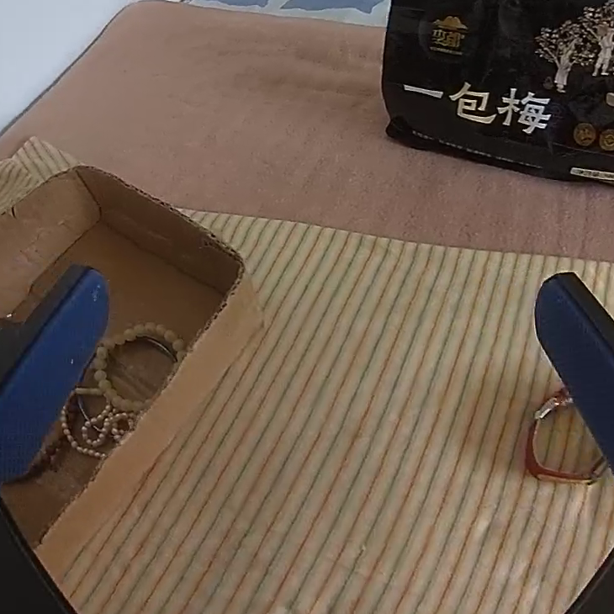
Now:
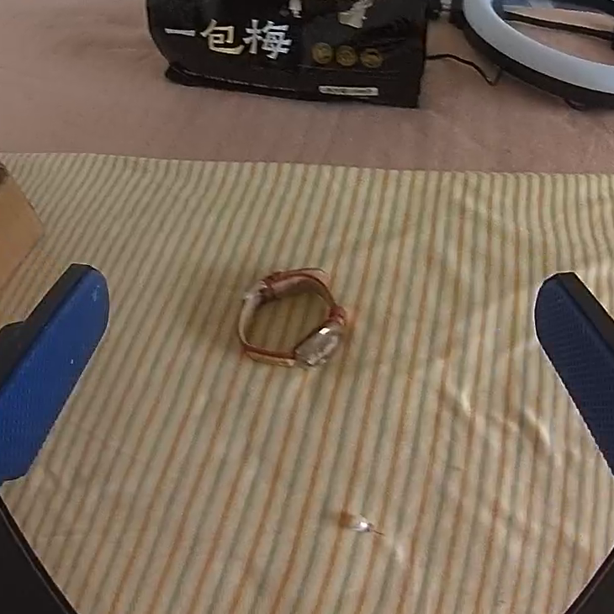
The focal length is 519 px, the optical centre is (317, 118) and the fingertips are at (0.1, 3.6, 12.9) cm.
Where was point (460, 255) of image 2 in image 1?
out of view
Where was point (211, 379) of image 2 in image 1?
[493, 501]
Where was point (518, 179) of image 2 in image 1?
out of view
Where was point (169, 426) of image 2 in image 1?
[446, 553]
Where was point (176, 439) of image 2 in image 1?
[454, 566]
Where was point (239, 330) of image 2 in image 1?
[531, 451]
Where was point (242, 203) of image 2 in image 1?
[508, 302]
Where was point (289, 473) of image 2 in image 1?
[568, 590]
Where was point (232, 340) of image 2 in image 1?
[514, 458]
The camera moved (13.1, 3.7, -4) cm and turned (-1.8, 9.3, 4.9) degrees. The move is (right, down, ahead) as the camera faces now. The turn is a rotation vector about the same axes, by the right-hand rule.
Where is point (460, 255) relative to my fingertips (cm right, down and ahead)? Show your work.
Same point in image 1: out of view, so can't triangulate
Depth by eye ≈ 30.7 cm
Right of the camera ≈ 8.9 cm
Down from the camera ≈ 8.5 cm
From the fingertips = (right, down, depth) - fingertips = (8.9, 8.5, 30.7) - (0.1, 3.6, 12.9) = (8.8, 4.9, 17.8) cm
Would closing now pinch that exact spot? no
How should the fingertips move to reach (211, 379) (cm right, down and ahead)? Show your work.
Same point in image 1: (493, 501)
Lens distortion: too large to triangulate
Depth by eye ≈ 25.8 cm
Right of the camera ≈ -5.9 cm
Down from the camera ≈ 14.5 cm
From the fingertips = (right, down, depth) - fingertips = (-5.9, 14.5, 25.8) - (0.1, 3.6, 12.9) = (-6.0, 10.9, 12.9) cm
Would closing now pinch that exact spot? no
